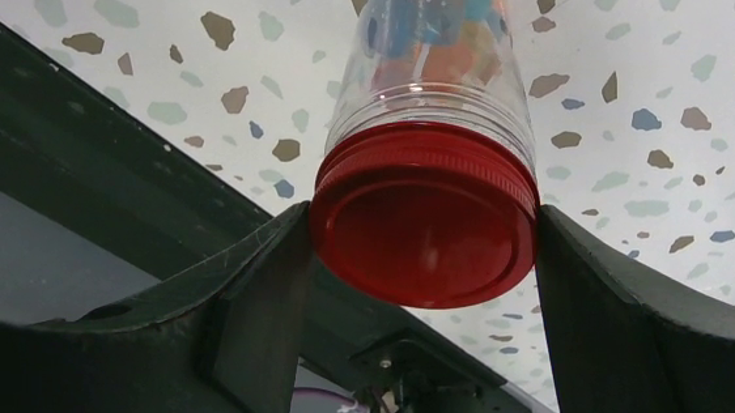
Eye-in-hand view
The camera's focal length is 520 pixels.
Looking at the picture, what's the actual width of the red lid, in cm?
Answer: about 5.8 cm
